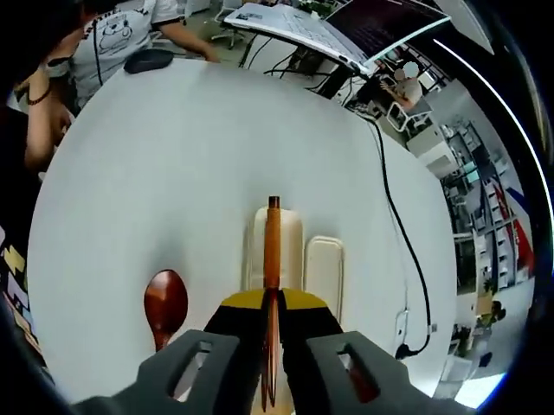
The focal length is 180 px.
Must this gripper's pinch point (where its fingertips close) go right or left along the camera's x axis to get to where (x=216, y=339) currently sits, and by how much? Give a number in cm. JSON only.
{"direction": "left", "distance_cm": 3.3}

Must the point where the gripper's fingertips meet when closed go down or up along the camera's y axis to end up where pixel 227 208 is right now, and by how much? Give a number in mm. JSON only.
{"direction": "up", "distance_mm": 54}

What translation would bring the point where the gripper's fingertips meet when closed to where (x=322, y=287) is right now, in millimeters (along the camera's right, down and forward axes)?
(43, 35, 60)

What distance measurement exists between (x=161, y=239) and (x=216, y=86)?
0.238m

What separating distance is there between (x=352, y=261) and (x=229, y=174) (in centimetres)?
18.9

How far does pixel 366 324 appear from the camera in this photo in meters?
0.195

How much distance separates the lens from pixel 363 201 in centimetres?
26.7

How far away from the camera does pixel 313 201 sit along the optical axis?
0.741ft

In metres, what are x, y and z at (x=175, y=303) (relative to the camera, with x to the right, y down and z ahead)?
(-0.081, 0.079, 0.118)

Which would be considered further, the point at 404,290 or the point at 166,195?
the point at 404,290

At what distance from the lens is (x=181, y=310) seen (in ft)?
0.393

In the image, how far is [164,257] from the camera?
14.0 centimetres

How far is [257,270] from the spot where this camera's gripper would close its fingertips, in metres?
0.048

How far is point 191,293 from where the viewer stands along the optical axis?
0.456 ft

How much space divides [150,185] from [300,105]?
27.6 centimetres

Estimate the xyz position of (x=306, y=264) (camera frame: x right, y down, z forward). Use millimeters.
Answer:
(35, 62, 191)

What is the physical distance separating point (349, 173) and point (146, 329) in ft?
1.099

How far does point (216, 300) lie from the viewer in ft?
0.477

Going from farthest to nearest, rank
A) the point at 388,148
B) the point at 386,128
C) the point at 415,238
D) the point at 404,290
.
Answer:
the point at 386,128
the point at 388,148
the point at 415,238
the point at 404,290

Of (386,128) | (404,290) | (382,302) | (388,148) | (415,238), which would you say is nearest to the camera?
(382,302)

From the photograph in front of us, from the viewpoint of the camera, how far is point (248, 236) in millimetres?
179

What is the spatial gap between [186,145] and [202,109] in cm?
6.8

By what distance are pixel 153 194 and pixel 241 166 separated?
0.336ft

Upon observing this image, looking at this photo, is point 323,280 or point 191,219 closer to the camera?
point 191,219

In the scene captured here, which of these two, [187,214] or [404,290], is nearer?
[187,214]

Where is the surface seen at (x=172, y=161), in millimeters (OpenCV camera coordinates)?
(-110, -50, 171)

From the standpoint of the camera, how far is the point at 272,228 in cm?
13.6
